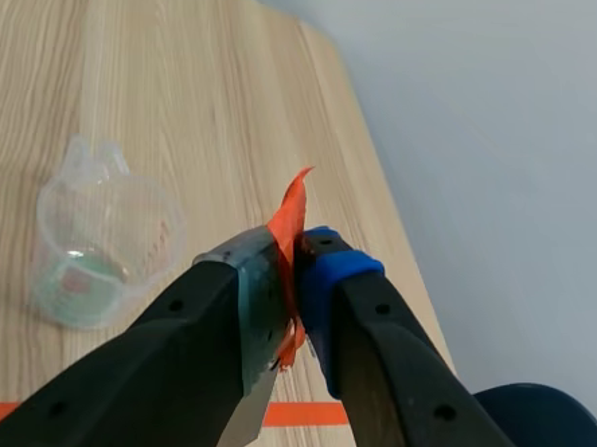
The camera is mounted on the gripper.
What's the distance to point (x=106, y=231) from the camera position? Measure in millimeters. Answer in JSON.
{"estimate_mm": 427}
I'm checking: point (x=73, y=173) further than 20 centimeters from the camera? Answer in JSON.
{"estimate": true}
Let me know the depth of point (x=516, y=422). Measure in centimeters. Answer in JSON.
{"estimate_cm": 54.7}
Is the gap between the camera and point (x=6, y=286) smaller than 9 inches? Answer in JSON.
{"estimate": false}
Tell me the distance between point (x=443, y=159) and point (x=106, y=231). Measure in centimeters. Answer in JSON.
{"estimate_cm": 69.9}
